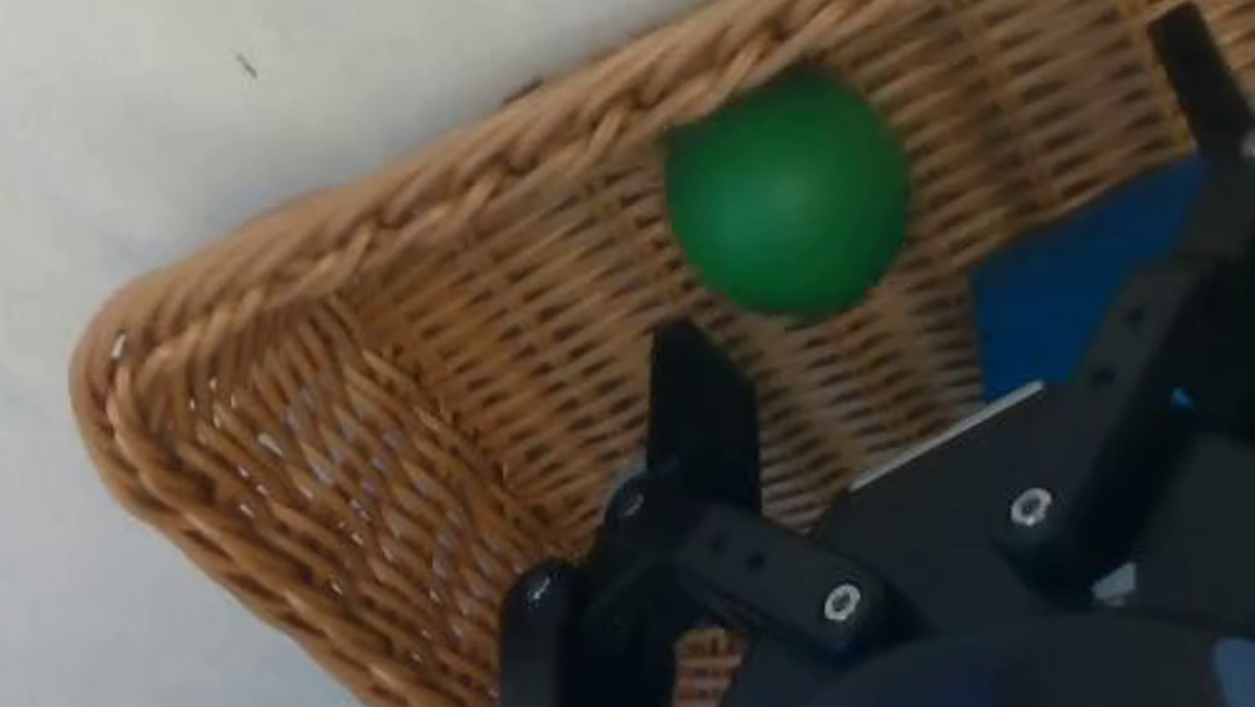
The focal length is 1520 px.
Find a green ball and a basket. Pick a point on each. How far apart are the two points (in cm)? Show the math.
Green ball: pixel (785, 184), depth ≈ 24.3 cm
Basket: pixel (373, 406), depth ≈ 31.6 cm
Gap in the image plane ≈ 9.0 cm
Depth gap = 31.6 - 24.3 = 7.3 cm
Straight-line distance = √(gap in the image plane² + depth gap²) = √(9.0² + 7.3²) = 11.6 cm
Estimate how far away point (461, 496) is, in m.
0.334
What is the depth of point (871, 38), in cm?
27.4
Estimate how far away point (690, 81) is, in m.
0.226
